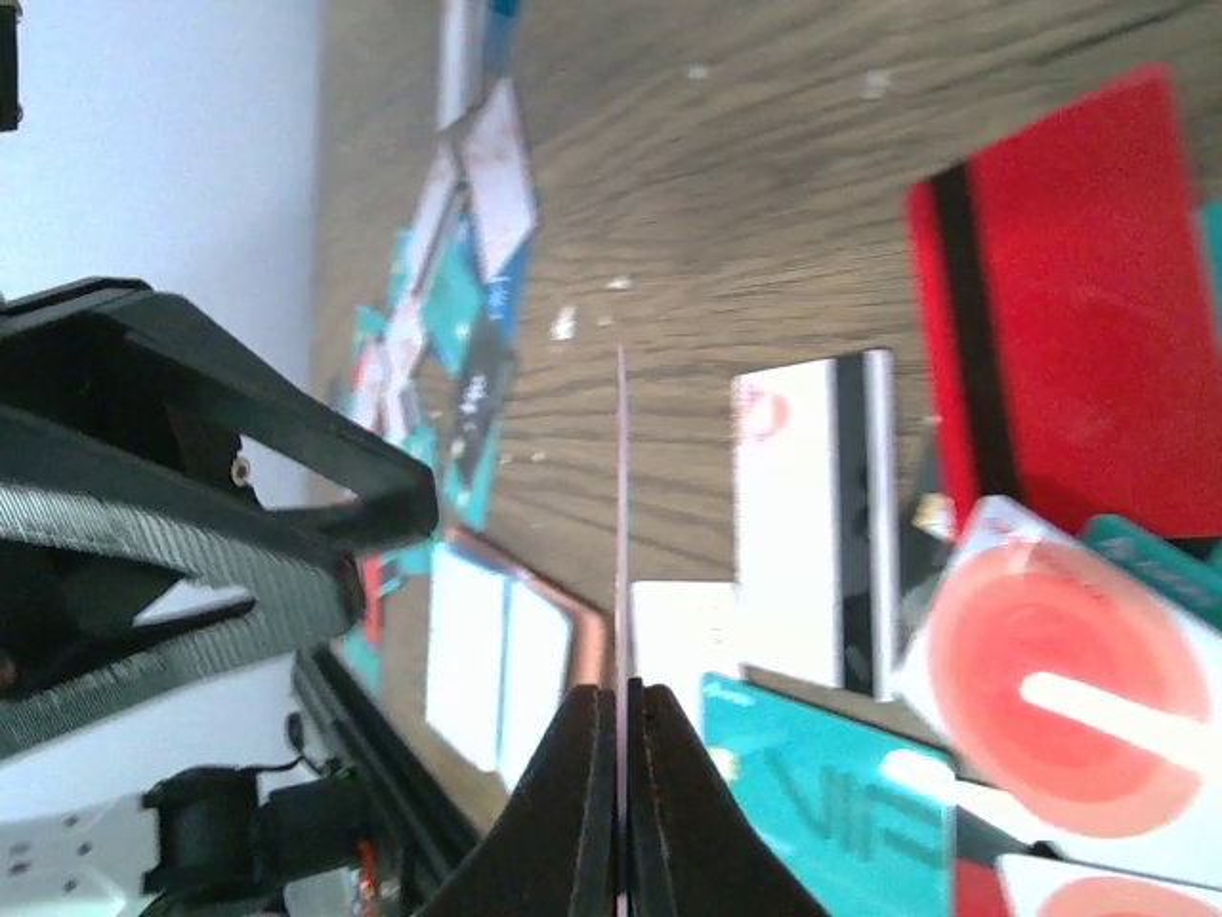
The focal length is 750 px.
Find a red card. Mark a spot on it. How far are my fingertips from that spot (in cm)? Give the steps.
Where the fingertips would meet: pixel (619, 727), depth ≈ 9.5 cm
Red card: pixel (1062, 287), depth ≈ 14.6 cm
Forward = object depth − fingertip depth = 14.6 − 9.5 = 5.1 cm
Right of the fingertips ≈ 8.8 cm
Down from the fingertips ≈ -6.8 cm
Total distance = √(forward² + right² + down²) = √(5.1² + 8.8² + (-6.8)²) = 12.2 cm
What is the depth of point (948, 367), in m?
0.166
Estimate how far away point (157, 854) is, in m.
0.445
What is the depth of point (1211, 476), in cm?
12.5
